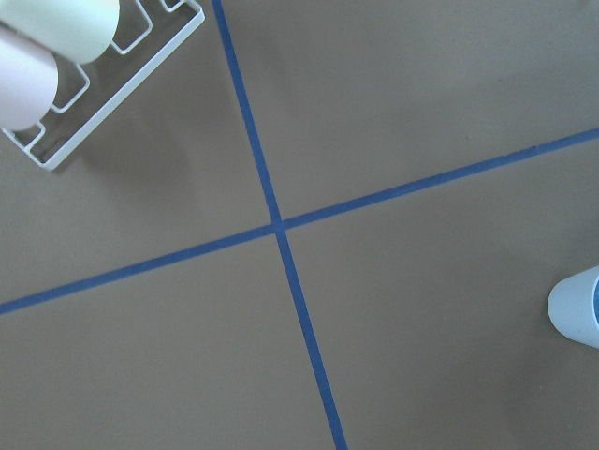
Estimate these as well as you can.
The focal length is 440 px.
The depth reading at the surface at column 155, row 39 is 0.456 m.
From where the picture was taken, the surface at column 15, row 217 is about 0.429 m away.
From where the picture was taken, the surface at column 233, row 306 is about 0.410 m away.
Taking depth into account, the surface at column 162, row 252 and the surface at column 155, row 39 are 0.224 m apart.
